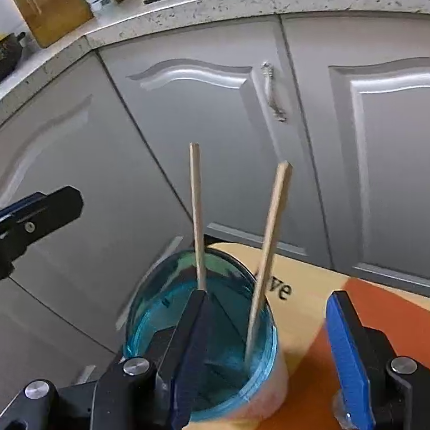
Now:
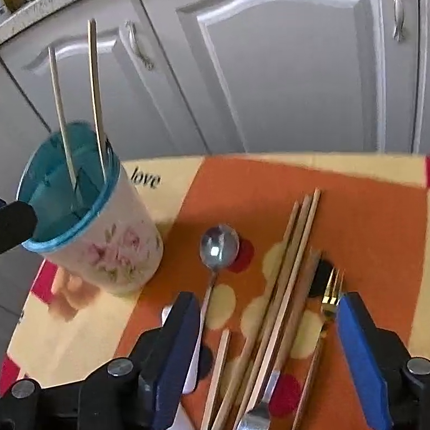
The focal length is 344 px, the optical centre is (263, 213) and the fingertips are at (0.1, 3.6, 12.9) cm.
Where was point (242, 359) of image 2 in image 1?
out of view
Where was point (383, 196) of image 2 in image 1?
out of view
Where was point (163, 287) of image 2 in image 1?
[282, 429]
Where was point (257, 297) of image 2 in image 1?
out of view
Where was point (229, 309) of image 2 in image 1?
out of view
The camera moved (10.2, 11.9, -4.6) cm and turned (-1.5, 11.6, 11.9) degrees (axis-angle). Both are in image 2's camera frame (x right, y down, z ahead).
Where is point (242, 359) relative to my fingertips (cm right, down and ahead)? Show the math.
Same point in image 1: out of view, so can't triangulate
Depth ≈ 26.2 cm
Right of the camera ≈ -1.7 cm
Down from the camera ≈ 11.9 cm
From the fingertips = (right, down, depth) − fingertips = (-1.7, 11.9, 26.2) − (0.1, 3.6, 12.9) = (-1.8, 8.3, 13.3) cm
Between the fingers? no
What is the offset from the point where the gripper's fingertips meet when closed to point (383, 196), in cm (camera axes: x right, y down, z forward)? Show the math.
Same point in image 1: out of view, so can't triangulate
Depth ≈ 32.7 cm
Right of the camera ≈ 12.0 cm
Down from the camera ≈ -1.7 cm
From the fingertips = (right, down, depth) − fingertips = (12.0, -1.7, 32.7) − (0.1, 3.6, 12.9) = (11.9, -5.3, 19.8) cm
Between the fingers? no
